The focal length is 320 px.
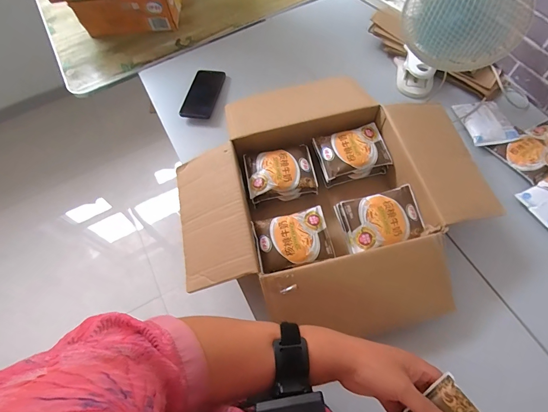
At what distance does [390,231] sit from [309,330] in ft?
0.930

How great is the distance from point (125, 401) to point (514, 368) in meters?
0.599

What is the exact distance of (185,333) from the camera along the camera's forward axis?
0.327 meters

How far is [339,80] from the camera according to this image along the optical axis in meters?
0.708

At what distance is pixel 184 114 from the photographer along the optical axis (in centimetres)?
76.4

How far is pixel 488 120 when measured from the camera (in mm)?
714

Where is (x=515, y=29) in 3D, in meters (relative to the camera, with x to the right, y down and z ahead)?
(0.432, -0.315, 0.579)

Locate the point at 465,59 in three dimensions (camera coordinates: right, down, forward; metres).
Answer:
(0.394, -0.301, 0.667)

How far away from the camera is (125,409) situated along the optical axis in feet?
0.660

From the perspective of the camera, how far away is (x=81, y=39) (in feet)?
3.135

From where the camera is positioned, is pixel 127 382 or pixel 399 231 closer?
pixel 127 382

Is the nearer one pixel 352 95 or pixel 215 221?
pixel 215 221

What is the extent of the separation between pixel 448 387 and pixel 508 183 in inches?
19.58

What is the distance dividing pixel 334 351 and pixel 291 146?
427 millimetres

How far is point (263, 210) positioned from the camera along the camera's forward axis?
65.9 cm

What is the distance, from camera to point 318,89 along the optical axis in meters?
0.688

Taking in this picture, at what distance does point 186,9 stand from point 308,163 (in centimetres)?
68.4

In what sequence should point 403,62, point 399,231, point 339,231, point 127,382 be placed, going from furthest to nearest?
1. point 403,62
2. point 339,231
3. point 399,231
4. point 127,382

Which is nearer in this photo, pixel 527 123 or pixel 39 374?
pixel 39 374

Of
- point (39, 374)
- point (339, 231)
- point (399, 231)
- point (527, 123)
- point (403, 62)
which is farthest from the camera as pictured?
point (403, 62)

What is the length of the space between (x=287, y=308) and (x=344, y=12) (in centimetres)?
86.7

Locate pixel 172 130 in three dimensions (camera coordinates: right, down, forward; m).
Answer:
(-0.238, -0.178, 0.757)

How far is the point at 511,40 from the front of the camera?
0.596 meters
